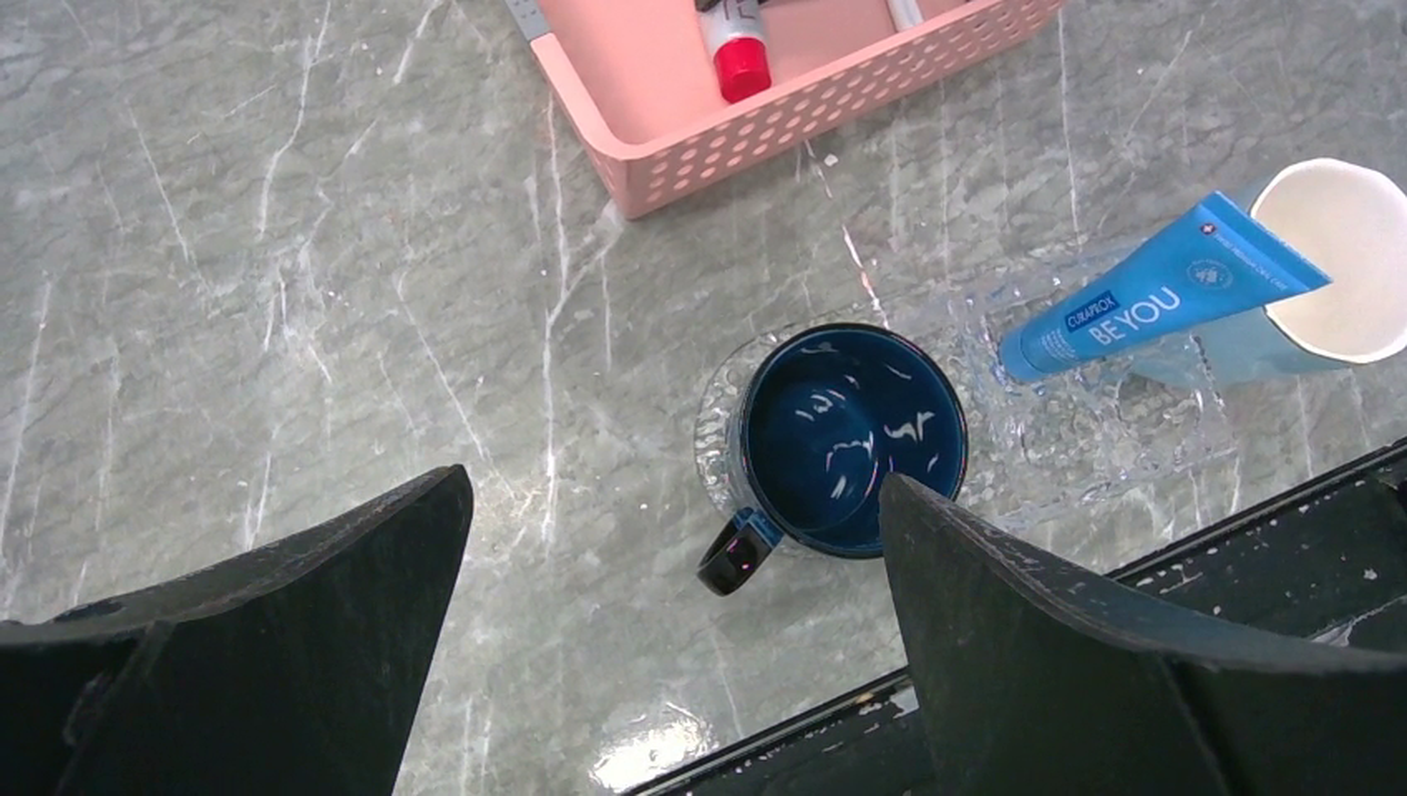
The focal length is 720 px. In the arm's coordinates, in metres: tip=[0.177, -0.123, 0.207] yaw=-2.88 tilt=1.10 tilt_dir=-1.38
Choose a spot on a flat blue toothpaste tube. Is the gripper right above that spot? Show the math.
Flat blue toothpaste tube: pixel (1162, 291)
Spot straight below the gripper: (631, 522)
Gap right in the picture ≈ 0.187 m
Gap up in the picture ≈ 0.081 m
Picture right, in the arm's axes = (cos(yaw), sin(yaw)) = (cos(-2.88), sin(-2.88)) = (-0.966, -0.259)
Picture up, in the arm's axes = (-sin(yaw), cos(yaw)) = (0.259, -0.966)
Move = gap right × picture right + gap up × picture up = 0.187 × (-0.966, -0.259) + 0.081 × (0.259, -0.966) = (-0.160, -0.127) m
New position = tip + move = (0.177, -0.123) + (-0.160, -0.127) = (0.017, -0.250) m
Distance to move = √((-0.160)² + (-0.127)²) = 0.204 m
Lined up (within 0.02 m)? 0.204 ≥ 0.02, so no
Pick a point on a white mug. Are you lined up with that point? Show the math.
White mug: pixel (1354, 257)
Spot straight below the gripper: (631, 522)
Gap right in the picture ≈ 0.299 m
Gap up in the picture ≈ 0.110 m
Picture right, in the arm's axes = (cos(yaw), sin(yaw)) = (cos(-2.88), sin(-2.88)) = (-0.966, -0.259)
Picture up, in the arm's axes = (-sin(yaw), cos(yaw)) = (0.259, -0.966)
Move = gap right × picture right + gap up × picture up = 0.299 × (-0.966, -0.259) + 0.110 × (0.259, -0.966) = (-0.260, -0.184) m
New position = tip + move = (0.177, -0.123) + (-0.260, -0.184) = (-0.083, -0.307) m
Distance to move = √((-0.260)² + (-0.184)²) = 0.319 m
Lined up (within 0.02 m)? 0.319 ≥ 0.02, so no
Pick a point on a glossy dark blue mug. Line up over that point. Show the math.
Glossy dark blue mug: pixel (847, 435)
Spot straight below the gripper: (631, 522)
Gap right in the picture ≈ 0.100 m
Gap up in the picture ≈ 0.042 m
Picture right, in the arm's axes = (cos(yaw), sin(yaw)) = (cos(-2.88), sin(-2.88)) = (-0.966, -0.259)
Picture up, in the arm's axes = (-sin(yaw), cos(yaw)) = (0.259, -0.966)
Move = gap right × picture right + gap up × picture up = 0.100 × (-0.966, -0.259) + 0.042 × (0.259, -0.966) = (-0.086, -0.066) m
New position = tip + move = (0.177, -0.123) + (-0.086, -0.066) = (0.091, -0.189) m
Distance to move = √((-0.086)² + (-0.066)²) = 0.108 m
Lined up to begin with (within 0.02 m)? 0.108 ≥ 0.02, so no
